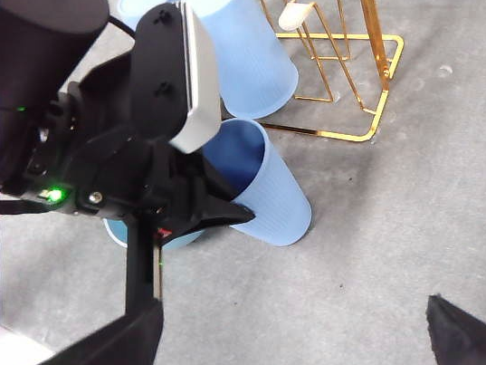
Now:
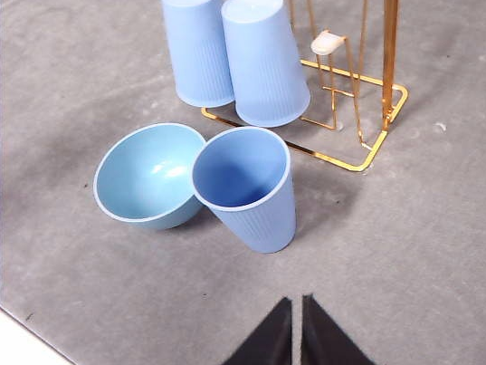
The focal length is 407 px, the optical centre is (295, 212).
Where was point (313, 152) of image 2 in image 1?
[315, 131]
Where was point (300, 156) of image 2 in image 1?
[302, 138]
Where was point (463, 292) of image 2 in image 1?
out of view
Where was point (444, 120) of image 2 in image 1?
[449, 62]
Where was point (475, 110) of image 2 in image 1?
[481, 42]
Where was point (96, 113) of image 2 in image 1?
hidden
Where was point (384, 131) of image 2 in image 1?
[385, 91]
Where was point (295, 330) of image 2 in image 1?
[332, 323]
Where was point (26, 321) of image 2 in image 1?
hidden
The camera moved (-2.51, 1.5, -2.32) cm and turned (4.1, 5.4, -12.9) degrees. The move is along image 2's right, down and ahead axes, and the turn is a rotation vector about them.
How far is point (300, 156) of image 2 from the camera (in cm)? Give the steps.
Same point in image 1: (302, 138)
Lens distortion: small
Without the rotation = (302, 138) rotated by (-4.1, -5.4, 12.9) degrees = (277, 167)
Parallax in x = 277 - 300 = -23 px
Pixels from centre = 277 - 295 = -18 px
Depth = (focal length * move right - pixels from centre * move ahead) / parallax = (407 * (-2.51) - (-18) * (-2.32)) / (-23) = (-1021.57 - 41.76) / (-23) = -1063.33 / (-23) = 46.2 cm
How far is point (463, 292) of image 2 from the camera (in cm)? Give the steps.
Same point in image 1: out of view, so can't triangulate
Depth by eye ≈ 35.0 cm
